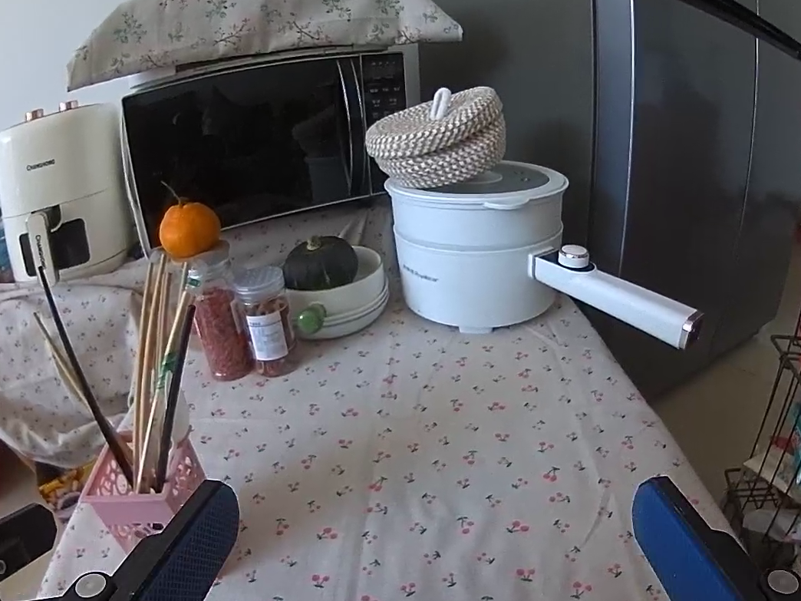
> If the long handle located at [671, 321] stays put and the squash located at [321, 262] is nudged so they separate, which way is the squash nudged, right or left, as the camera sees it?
Left
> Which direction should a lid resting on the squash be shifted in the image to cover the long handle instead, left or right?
Right
